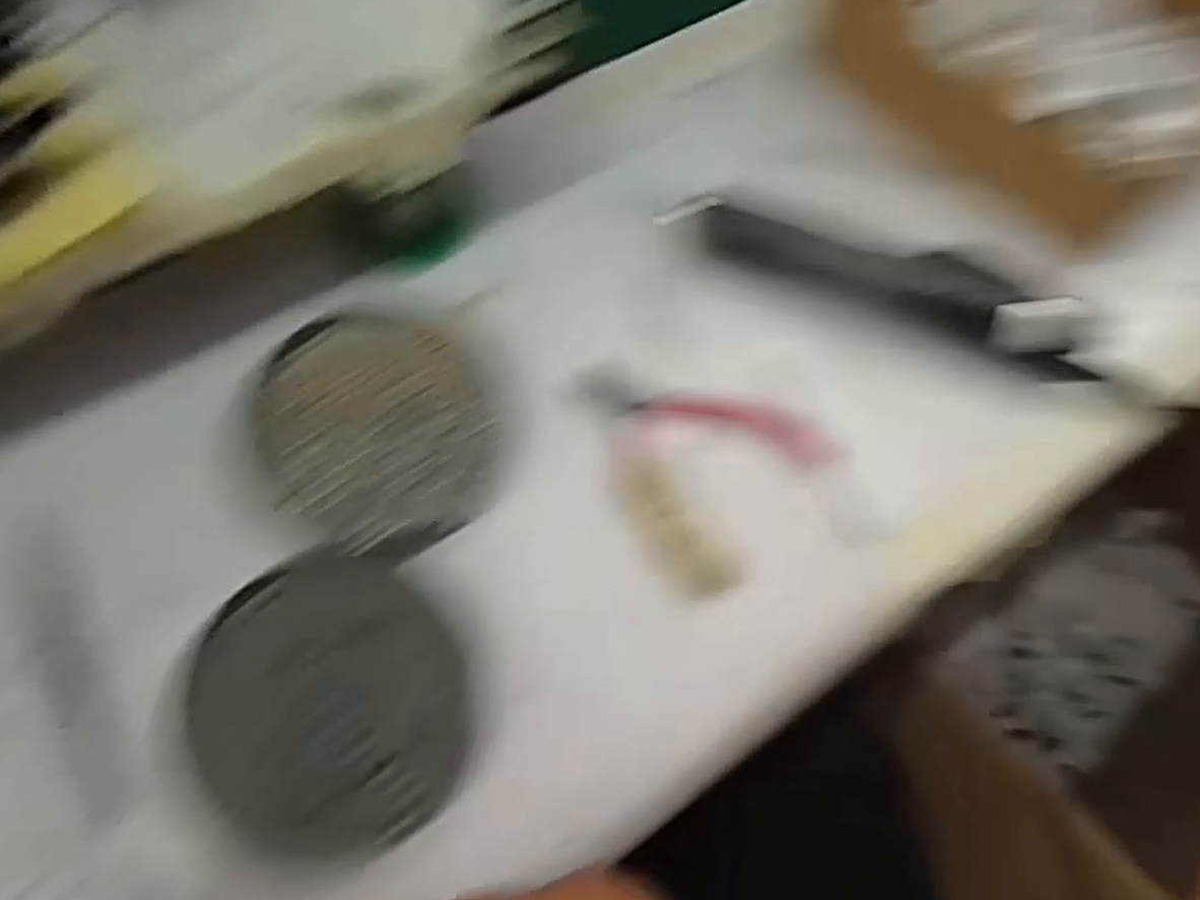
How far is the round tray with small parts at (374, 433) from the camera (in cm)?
34.6
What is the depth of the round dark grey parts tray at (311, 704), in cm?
30.5
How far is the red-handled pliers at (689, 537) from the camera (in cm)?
36.1
